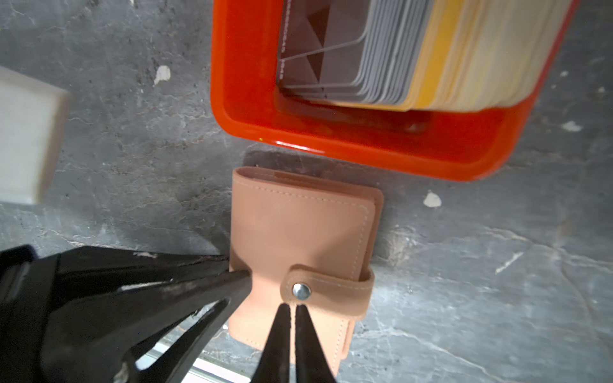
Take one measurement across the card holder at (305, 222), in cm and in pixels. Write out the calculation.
Actual span ~ 8.0 cm
Edges: (230, 263), (373, 280)
Span in the image = sqrt((373 - 230)**2 + (280 - 263)**2) = 144 px
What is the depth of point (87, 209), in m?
0.17
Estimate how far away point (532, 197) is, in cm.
9.5
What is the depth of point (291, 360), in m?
0.14
